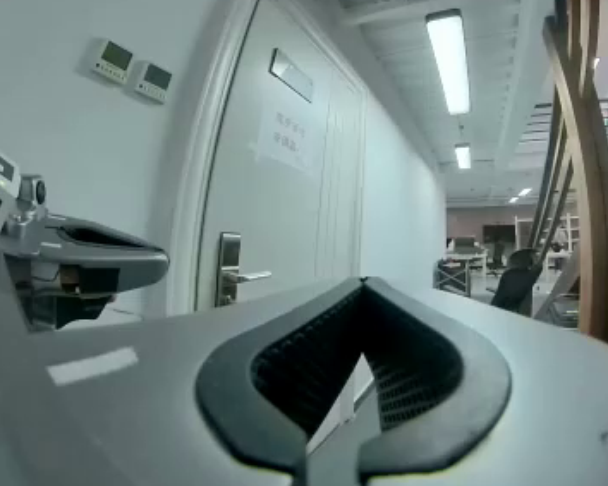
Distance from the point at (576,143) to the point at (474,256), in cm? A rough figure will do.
326 centimeters
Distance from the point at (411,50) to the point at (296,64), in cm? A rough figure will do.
119 centimeters
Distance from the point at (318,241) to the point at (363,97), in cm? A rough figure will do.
95 centimeters
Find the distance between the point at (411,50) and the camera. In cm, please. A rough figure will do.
143 centimeters
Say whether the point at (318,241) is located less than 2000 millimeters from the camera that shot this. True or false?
true
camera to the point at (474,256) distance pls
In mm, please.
3544 millimeters
